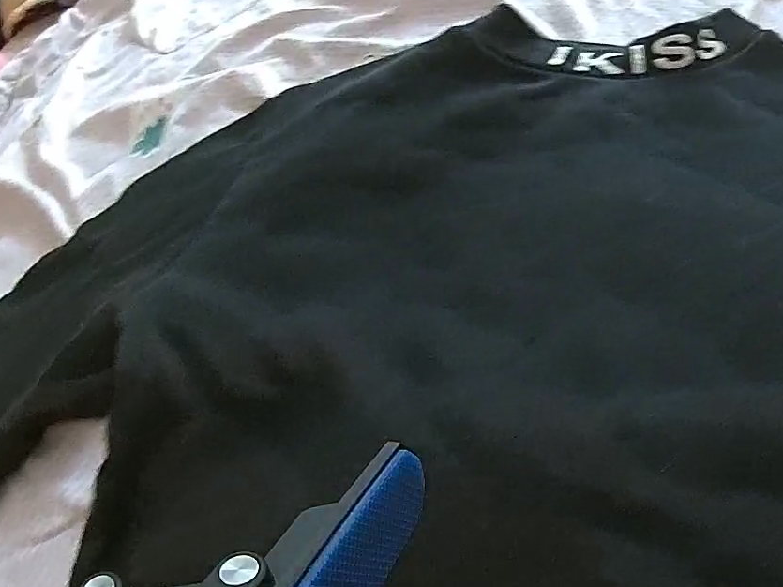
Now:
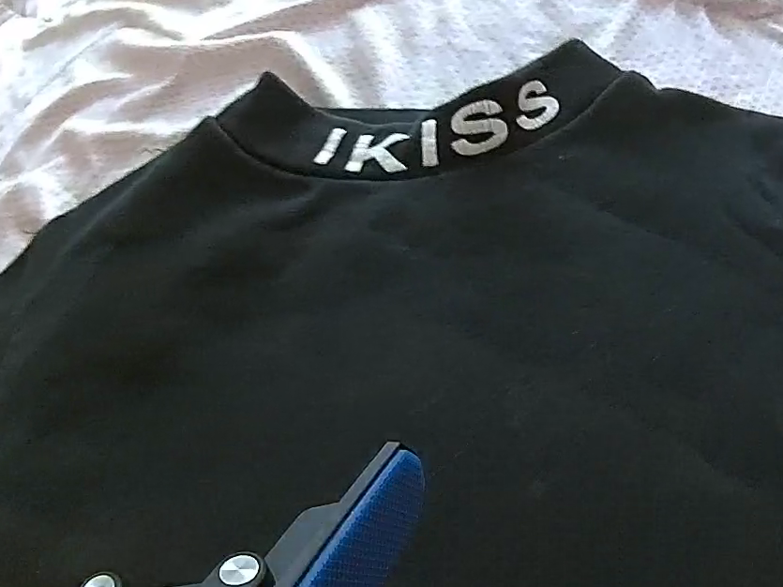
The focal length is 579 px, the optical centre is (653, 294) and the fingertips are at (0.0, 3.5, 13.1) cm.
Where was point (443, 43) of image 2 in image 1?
[622, 8]
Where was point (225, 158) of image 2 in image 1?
[474, 53]
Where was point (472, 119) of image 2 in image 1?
[669, 45]
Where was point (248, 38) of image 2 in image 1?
out of view
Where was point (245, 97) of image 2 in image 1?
[484, 17]
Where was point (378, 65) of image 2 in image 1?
[575, 16]
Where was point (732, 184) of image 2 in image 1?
out of view
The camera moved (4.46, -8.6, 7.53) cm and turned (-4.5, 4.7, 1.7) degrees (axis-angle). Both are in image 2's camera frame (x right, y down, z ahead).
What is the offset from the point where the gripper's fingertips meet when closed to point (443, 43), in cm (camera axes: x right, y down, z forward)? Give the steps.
In image 1: (622, 8)
Lens distortion: too large to triangulate
Depth ≈ 23.1 cm
Right of the camera ≈ -9.5 cm
Down from the camera ≈ -11.3 cm
From the fingertips = (right, down, depth) - fingertips = (-9.5, -11.3, 23.1) - (0.0, 3.5, 13.1) = (-9.5, -14.8, 10.0) cm
Would the fingertips close on that exact spot? no
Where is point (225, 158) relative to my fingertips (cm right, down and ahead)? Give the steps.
In image 1: (474, 53)
Lens distortion: too large to triangulate
Depth ≈ 16.7 cm
Right of the camera ≈ -15.9 cm
Down from the camera ≈ -5.0 cm
From the fingertips = (right, down, depth) - fingertips = (-15.9, -5.0, 16.7) - (0.0, 3.5, 13.1) = (-15.9, -8.5, 3.6) cm
Would the fingertips close on that exact spot? no
